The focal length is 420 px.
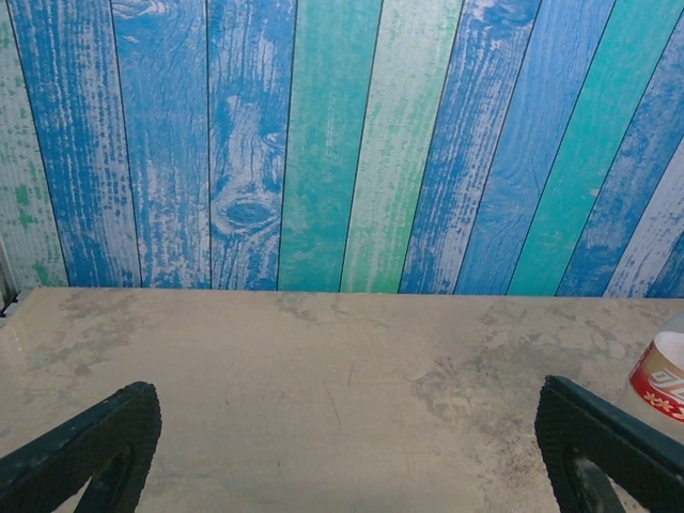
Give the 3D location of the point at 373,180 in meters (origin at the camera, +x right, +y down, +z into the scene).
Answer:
(0.040, -0.105, 0.569)

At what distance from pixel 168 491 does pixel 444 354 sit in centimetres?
34.3

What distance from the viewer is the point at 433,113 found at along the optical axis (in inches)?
21.15

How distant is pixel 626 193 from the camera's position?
25.19 inches

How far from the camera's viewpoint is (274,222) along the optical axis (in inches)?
22.70

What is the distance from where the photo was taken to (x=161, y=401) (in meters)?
0.419

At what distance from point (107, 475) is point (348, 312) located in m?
0.509

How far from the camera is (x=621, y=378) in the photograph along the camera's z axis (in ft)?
1.767

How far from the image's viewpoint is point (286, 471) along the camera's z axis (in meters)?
0.373

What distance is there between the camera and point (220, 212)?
0.557 m

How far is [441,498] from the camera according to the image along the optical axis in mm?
369

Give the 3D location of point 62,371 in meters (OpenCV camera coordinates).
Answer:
(-0.295, 0.120, 0.432)

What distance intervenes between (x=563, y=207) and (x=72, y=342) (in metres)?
0.689

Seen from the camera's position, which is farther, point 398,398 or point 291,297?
point 291,297

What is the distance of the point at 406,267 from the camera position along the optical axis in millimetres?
646

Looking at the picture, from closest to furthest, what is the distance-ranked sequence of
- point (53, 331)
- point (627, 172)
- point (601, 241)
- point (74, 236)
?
point (53, 331) → point (74, 236) → point (627, 172) → point (601, 241)

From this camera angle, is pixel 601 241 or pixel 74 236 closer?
pixel 74 236

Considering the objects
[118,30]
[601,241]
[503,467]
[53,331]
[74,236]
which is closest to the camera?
[503,467]

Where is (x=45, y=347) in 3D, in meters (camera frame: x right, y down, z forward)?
(-0.331, 0.101, 0.457)

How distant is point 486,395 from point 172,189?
0.461m

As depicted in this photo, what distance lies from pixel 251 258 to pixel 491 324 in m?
0.359

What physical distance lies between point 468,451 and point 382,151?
1.209ft

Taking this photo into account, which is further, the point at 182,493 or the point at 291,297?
the point at 291,297
